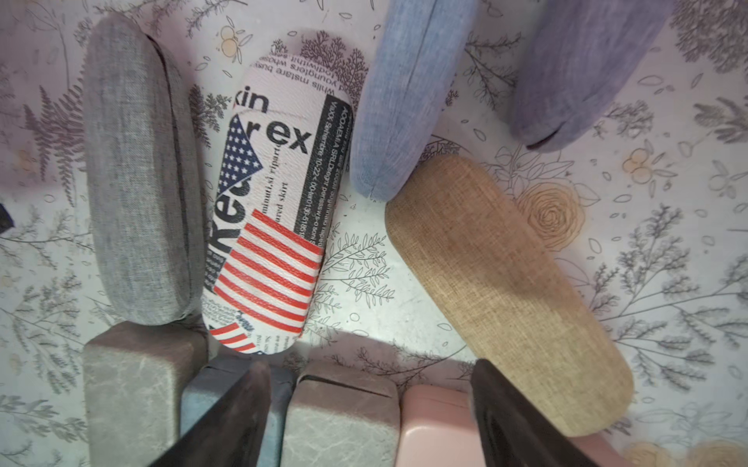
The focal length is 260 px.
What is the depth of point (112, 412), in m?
0.167
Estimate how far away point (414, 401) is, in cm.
15.6
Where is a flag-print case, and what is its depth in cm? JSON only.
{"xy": [274, 210], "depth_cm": 14.0}
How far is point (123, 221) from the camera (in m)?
0.144
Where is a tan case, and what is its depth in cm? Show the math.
Location: (505, 292)
Endpoints: (460, 335), (557, 264)
Size in pixels = sqrt((557 - 460)^2 + (335 - 264)^2) = 120 px
Actual size ≈ 6.2 cm
Depth = focal length * actual size / size in pixels = 260 * 6.2 / 120 = 13.4 cm
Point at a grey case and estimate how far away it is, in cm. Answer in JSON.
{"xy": [142, 173], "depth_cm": 13.9}
